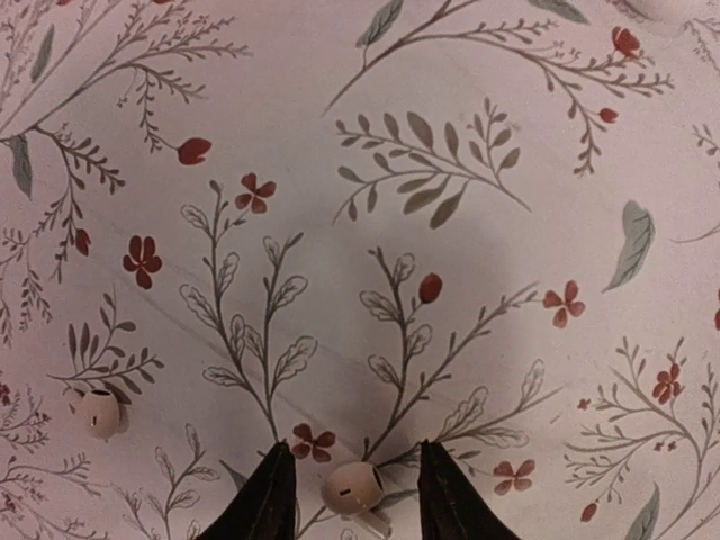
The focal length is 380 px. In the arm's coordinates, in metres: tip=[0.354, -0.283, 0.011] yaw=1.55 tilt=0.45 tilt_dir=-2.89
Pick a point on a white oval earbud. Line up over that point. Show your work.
White oval earbud: pixel (351, 492)
Spot straight below the gripper: (362, 442)
Gap right in the image ~ -0.002 m
Gap up in the image ~ -0.014 m
Image right, in the arm's axes = (cos(yaw), sin(yaw)) = (cos(1.55), sin(1.55)) = (0.021, 1.000)
Image up, in the arm's axes = (-sin(yaw), cos(yaw)) = (-1.000, 0.021)
Move = gap right * image right + gap up * image up = -0.002 * (0.021, 1.000) + (-0.014) * (-1.000, 0.021) = (0.014, -0.002) m
Target = tip + move = (0.354, -0.283) + (0.014, -0.002) = (0.368, -0.285) m
Length of the move = sqrt(0.014**2 + (-0.002)**2) = 0.014 m
Lined up before moving (within 0.02 m)? 0.014 < 0.02, so yes
